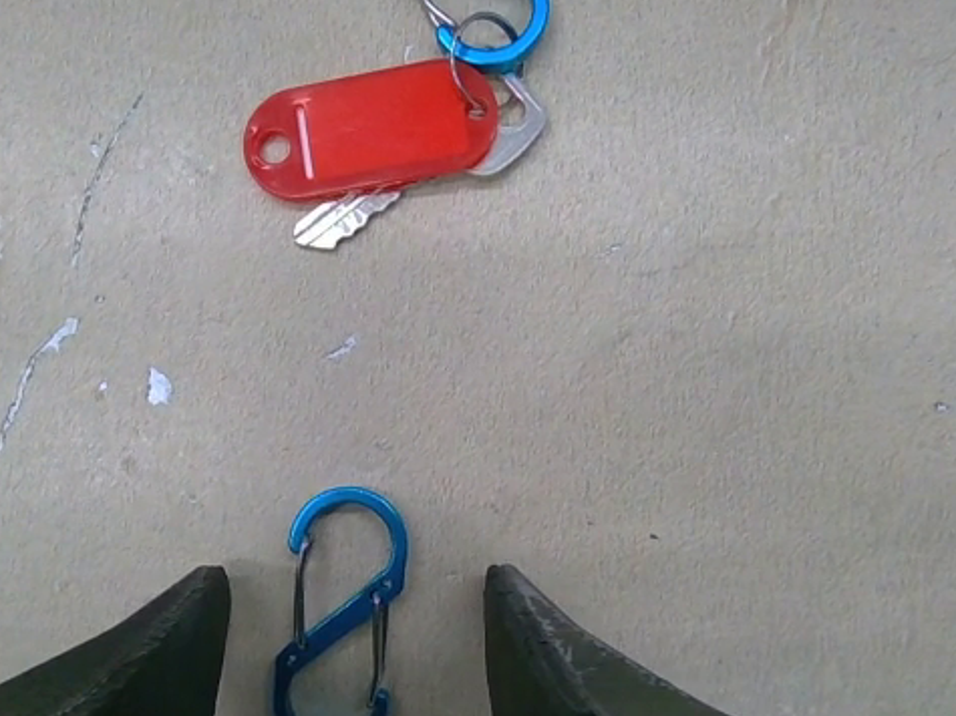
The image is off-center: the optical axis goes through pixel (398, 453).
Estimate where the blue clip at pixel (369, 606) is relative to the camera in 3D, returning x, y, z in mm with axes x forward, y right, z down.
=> [150, -6, 29]
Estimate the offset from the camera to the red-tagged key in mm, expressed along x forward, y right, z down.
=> [147, 0, -62]
